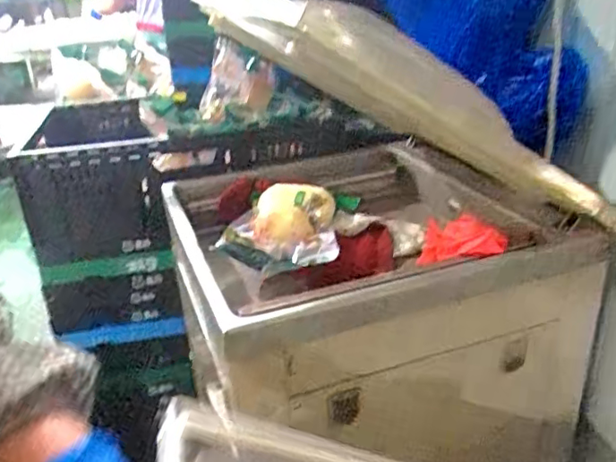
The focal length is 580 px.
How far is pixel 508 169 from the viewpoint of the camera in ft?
2.78

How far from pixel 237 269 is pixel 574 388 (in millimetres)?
540

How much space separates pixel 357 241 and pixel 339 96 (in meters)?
0.36

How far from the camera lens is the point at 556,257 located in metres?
0.73

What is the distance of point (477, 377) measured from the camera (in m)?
0.80

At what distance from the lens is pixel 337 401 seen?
0.72m

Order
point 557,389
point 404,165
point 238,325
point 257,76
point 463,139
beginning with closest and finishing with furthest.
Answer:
1. point 238,325
2. point 557,389
3. point 463,139
4. point 404,165
5. point 257,76

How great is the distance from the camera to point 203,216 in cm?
108.2

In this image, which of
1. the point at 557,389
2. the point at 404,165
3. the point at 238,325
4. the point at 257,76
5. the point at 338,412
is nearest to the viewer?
the point at 238,325

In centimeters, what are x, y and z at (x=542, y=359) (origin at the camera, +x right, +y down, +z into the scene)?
(33.4, 18.3, 83.8)

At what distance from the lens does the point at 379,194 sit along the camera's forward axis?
1.18 metres

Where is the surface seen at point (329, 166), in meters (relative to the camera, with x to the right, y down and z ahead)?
(0.042, -0.125, 1.109)

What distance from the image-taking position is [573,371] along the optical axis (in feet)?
2.84

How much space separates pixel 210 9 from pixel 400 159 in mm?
471

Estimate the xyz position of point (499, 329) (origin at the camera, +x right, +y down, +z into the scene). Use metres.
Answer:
(0.249, 0.129, 0.764)

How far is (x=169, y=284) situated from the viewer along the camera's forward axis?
1.17 metres

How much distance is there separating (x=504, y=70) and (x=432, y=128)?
0.16 metres

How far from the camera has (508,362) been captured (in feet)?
2.66

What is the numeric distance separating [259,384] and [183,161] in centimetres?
61.7

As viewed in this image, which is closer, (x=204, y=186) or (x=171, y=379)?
(x=204, y=186)

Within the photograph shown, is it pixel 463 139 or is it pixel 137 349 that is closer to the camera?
pixel 463 139

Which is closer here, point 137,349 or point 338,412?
point 338,412

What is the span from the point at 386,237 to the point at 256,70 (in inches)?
30.99
